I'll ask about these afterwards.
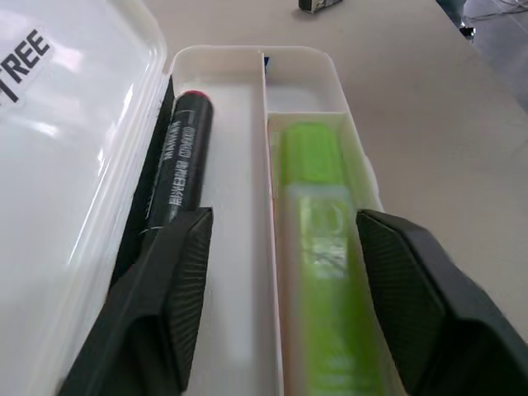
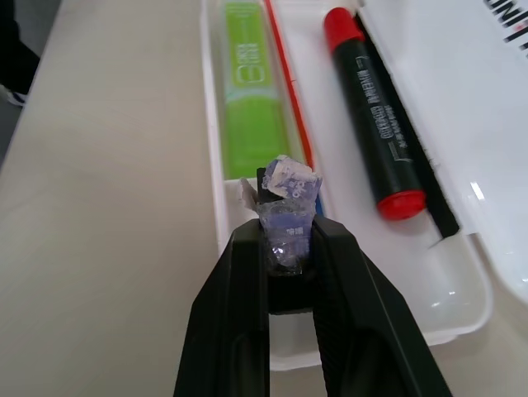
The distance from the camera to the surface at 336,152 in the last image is 15.2 centimetres.
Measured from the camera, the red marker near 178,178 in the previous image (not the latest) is 12.5 centimetres away.
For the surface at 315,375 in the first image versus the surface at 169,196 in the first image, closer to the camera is the surface at 315,375 in the first image.
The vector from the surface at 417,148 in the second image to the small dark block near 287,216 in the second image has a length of 8.3 centimetres.
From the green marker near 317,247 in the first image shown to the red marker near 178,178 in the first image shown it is 5.9 centimetres.
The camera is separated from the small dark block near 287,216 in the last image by 8.5 centimetres.
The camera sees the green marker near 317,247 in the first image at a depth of 10.0 centimetres.
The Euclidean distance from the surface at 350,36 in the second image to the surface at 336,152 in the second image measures 6.3 centimetres.
